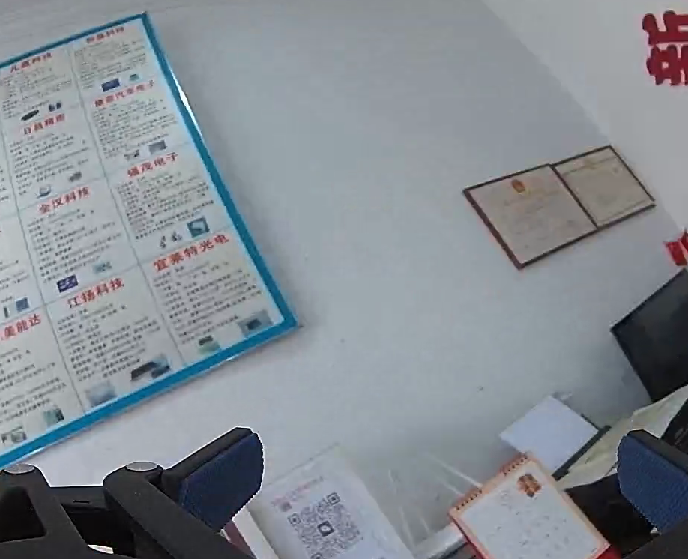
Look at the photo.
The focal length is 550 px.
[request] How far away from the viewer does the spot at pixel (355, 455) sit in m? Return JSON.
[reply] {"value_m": 1.39}
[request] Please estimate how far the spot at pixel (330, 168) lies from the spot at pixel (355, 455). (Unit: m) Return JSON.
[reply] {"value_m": 0.91}
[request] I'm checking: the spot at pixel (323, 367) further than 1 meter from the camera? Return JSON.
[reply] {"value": true}
